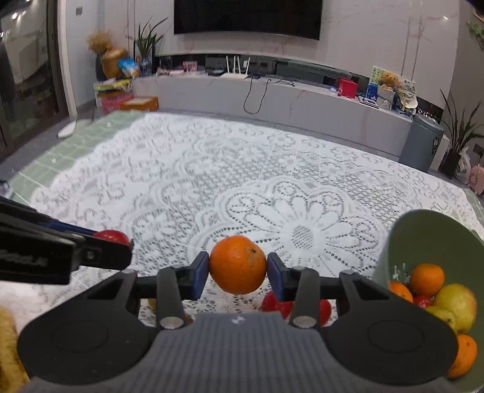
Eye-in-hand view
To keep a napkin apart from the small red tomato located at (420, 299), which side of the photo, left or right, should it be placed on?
left
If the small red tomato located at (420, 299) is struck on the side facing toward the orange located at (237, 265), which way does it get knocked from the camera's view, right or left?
right
